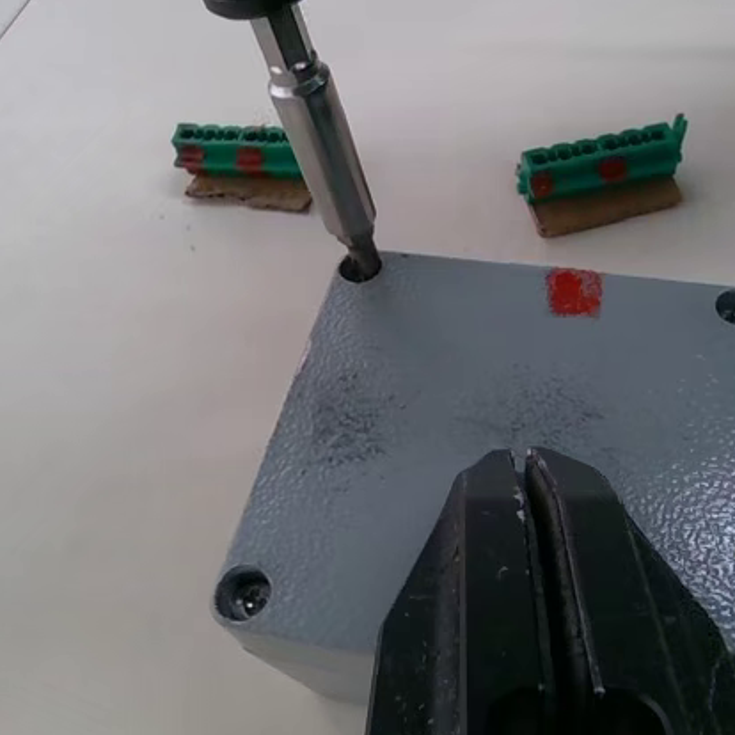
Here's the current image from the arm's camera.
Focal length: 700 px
The length of the green terminal block at [572, 169] is about 4.2 centimeters.
Between the green terminal block at [572, 169] and the screwdriver, the lens is nearest to the screwdriver.
The real width of the green terminal block at [572, 169] is roughly 1.2 centimeters.
